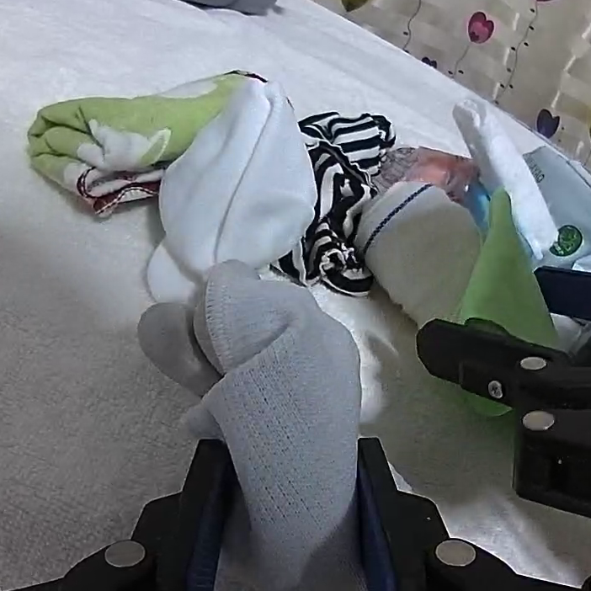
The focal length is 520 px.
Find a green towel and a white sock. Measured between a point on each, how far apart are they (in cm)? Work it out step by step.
Green towel: at (504, 295), depth ~ 16.8 cm
White sock: at (237, 196), depth ~ 15.2 cm
Offset in the image plane ~ 9.4 cm
Depth offset = 16.8 - 15.2 = 1.6 cm
Straight-line distance = sqrt(offset in the image plane**2 + depth offset**2) = sqrt(9.4**2 + 1.6**2) = 9.5 cm
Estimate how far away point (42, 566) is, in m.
0.099
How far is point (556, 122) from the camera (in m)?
0.695
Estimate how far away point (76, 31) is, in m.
0.273
